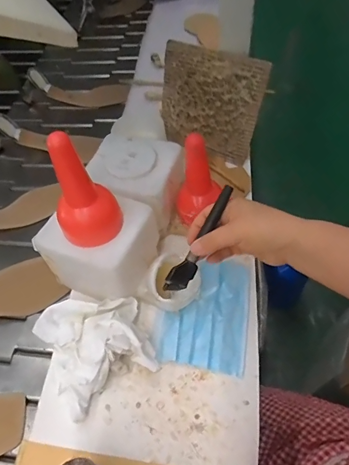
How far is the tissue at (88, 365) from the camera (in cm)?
43.6
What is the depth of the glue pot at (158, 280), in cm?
46.6
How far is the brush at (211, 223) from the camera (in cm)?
41.6
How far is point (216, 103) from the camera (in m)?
0.584
